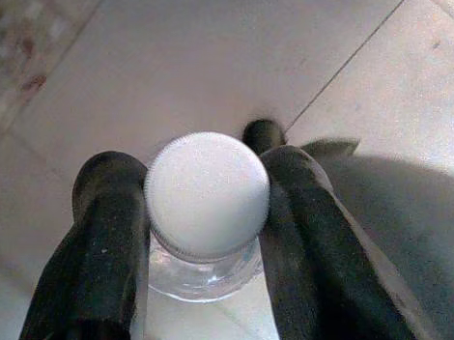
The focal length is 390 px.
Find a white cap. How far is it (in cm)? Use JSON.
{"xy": [207, 182], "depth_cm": 8.6}
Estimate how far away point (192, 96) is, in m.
0.625
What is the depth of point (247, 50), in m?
0.605
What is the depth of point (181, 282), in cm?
11.1
